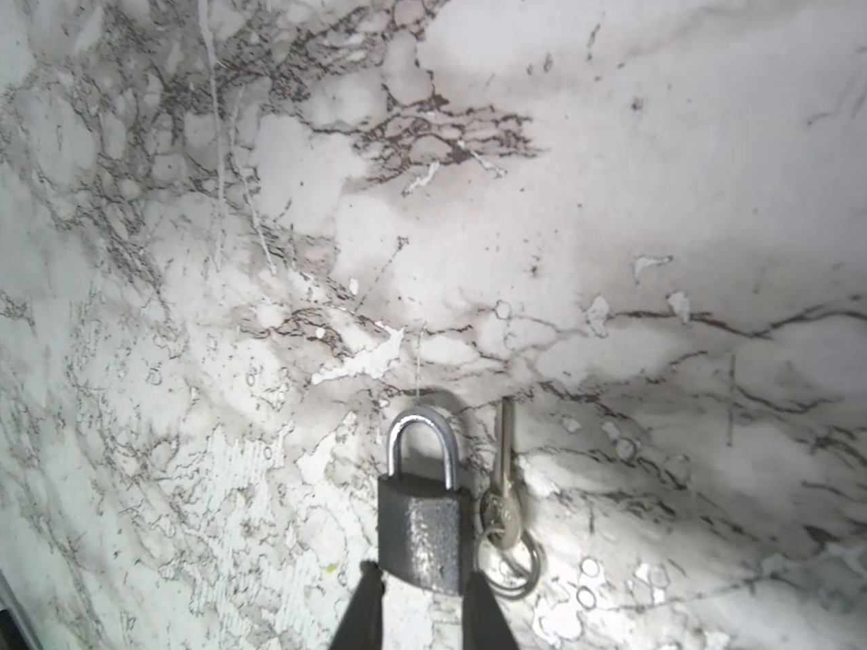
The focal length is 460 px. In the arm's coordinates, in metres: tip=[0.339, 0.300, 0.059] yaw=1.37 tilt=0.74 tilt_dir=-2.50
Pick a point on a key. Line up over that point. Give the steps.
Key: at (502, 470)
Where the gripper would land: (509, 526)
Offset right in the picture ≈ -0.004 m
Offset up in the picture ≈ 0.014 m
Picture right, in the arm's axes = (cos(yaw), sin(yaw)) = (cos(1.37), sin(1.37)) = (0.199, 0.980)
Picture up, in the arm's axes = (-sin(yaw), cos(yaw)) = (-0.980, 0.199)
Move = offset right × picture right + offset up × picture up = -0.004 × (0.199, 0.980) + 0.014 × (-0.980, 0.199) = (-0.015, -0.001) m
Goal = tip + move = (0.339, 0.300) + (-0.015, -0.001) = (0.324, 0.299) m
Length of the move = √((-0.015)² + (-0.001)²) = 0.015 m
Lined up already (within 0.02 m)? 0.015 < 0.02, so yes
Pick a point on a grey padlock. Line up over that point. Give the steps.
Grey padlock: at (418, 521)
Where the gripper would land: (509, 526)
Offset right in the picture ≈ -0.027 m
Offset up in the picture ≈ -0.002 m
Picture right, in the arm's axes = (cos(yaw), sin(yaw)) = (cos(1.37), sin(1.37)) = (0.199, 0.980)
Picture up, in the arm's axes = (-sin(yaw), cos(yaw)) = (-0.980, 0.199)
Move = offset right × picture right + offset up × picture up = -0.027 × (0.199, 0.980) + (-0.002) × (-0.980, 0.199) = (-0.003, -0.027) m
Goal = tip + move = (0.339, 0.300) + (-0.003, -0.027) = (0.336, 0.273) m
Length of the move = √((-0.003)² + (-0.027)²) = 0.027 m
Lined up already (within 0.02 m)? 0.027 ≥ 0.02, so no
